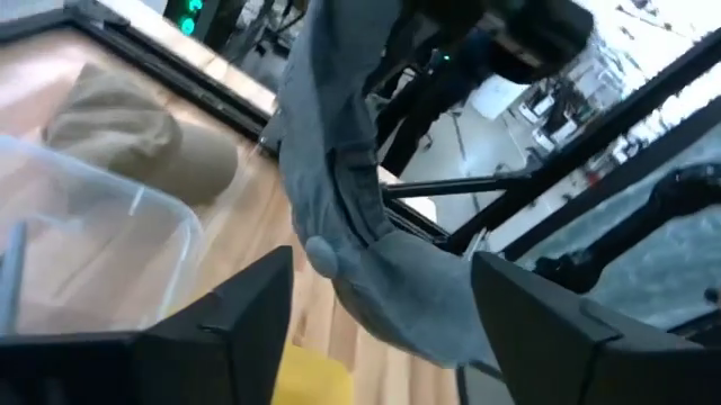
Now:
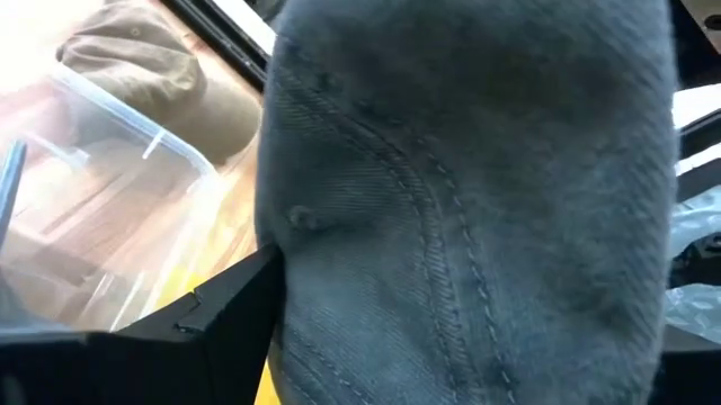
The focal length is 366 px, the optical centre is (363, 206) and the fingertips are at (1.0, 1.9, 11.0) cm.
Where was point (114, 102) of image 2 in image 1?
[97, 172]
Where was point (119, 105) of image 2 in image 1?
[102, 173]
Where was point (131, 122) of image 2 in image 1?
[114, 186]
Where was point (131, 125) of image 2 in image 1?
[115, 189]
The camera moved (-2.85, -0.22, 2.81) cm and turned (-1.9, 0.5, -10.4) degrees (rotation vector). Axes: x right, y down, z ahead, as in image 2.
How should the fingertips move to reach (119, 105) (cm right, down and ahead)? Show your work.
In image 1: (102, 173)
Lens distortion: small, but the point shifts too little to triangulate reliably
Depth ≈ 22.3 cm
Right of the camera = (x − centre x) × depth / focal length = (119 − 363) × 22.3 / 366 = -14.9 cm
Down from the camera = (y − centre y) × depth / focal length = (105 − 206) × 22.3 / 366 = -6.2 cm
Offset = (right, down, depth) − fingertips = (-14.9, -6.2, 22.3) − (1.0, 1.9, 11.0) = (-15.9, -8.1, 11.3) cm
Between the fingers? no
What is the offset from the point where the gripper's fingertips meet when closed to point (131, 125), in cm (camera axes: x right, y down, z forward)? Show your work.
In image 1: (115, 189)
Lens distortion: small, but the point shifts too little to triangulate reliably
Depth ≈ 22.7 cm
Right of the camera ≈ -14.6 cm
Down from the camera ≈ -5.1 cm
Offset = (right, down, depth) − fingertips = (-14.6, -5.1, 22.7) − (1.0, 1.9, 11.0) = (-15.6, -7.0, 11.7) cm
Between the fingers? no
